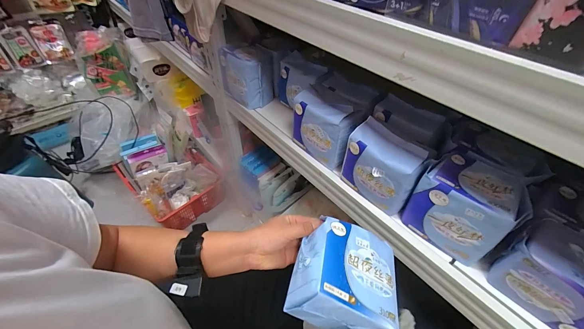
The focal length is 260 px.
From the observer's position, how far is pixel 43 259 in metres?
0.216

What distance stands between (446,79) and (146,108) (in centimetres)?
136.8

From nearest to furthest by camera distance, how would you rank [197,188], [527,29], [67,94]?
[527,29] → [197,188] → [67,94]

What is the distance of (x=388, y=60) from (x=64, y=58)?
5.277 feet

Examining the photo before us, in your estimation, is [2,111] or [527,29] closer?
[527,29]

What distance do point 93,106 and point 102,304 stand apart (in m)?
1.200

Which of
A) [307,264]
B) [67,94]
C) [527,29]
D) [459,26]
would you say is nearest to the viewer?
[527,29]

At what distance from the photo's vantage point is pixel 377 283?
329 mm

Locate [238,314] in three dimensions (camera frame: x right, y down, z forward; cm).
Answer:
(-10.9, 30.3, 53.6)

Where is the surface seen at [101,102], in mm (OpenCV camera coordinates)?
(-819, -268, 1136)

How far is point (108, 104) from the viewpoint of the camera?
118.0cm

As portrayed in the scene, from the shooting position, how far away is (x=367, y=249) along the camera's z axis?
13.93 inches

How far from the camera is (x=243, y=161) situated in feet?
3.002

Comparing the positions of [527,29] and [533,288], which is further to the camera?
[533,288]

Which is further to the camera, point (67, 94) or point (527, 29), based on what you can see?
point (67, 94)

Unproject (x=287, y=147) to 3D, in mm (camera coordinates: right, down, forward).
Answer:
(-12, -40, 616)

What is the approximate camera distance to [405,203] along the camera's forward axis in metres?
0.439

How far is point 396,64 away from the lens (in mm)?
312

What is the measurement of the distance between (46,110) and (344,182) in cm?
153.2

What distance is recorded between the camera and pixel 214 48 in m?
0.680

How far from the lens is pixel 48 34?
1.216 meters

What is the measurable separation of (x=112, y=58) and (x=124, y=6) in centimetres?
25.9

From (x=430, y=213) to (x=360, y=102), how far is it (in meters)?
0.241
